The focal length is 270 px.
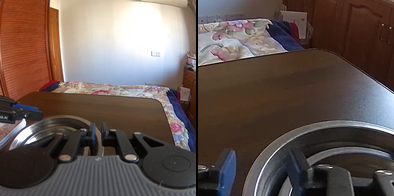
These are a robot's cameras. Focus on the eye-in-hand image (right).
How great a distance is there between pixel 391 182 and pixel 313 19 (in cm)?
194.7

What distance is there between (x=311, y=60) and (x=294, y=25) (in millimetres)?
984

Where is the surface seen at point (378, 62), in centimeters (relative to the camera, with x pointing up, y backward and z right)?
(19.8, -149.4, 47.0)

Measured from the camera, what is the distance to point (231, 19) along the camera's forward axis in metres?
2.09

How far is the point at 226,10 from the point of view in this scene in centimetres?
202.5

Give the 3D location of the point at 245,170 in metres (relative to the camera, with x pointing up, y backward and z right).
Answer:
(-0.070, -0.255, -0.048)

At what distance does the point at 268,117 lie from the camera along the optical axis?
330mm

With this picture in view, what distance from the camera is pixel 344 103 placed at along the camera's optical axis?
378 millimetres

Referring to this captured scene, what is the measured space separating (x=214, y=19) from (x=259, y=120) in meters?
1.90

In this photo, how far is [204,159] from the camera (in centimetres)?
25.7

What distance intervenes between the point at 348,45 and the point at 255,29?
65.3 centimetres

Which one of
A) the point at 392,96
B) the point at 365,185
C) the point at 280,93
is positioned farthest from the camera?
the point at 392,96

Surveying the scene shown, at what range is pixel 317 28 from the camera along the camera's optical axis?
1931mm

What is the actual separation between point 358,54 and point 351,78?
1240mm

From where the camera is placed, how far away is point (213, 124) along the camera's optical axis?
0.997 feet

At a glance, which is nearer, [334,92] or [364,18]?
[334,92]

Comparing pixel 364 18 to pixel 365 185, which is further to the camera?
pixel 364 18

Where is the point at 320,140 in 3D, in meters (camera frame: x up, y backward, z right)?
(-0.032, -0.205, 0.018)

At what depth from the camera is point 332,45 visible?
182.2 centimetres

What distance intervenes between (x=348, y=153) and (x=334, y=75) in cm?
25.4

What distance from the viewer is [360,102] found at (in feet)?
1.27

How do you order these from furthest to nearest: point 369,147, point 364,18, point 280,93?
point 364,18 > point 280,93 > point 369,147

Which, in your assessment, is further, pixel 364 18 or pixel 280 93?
pixel 364 18
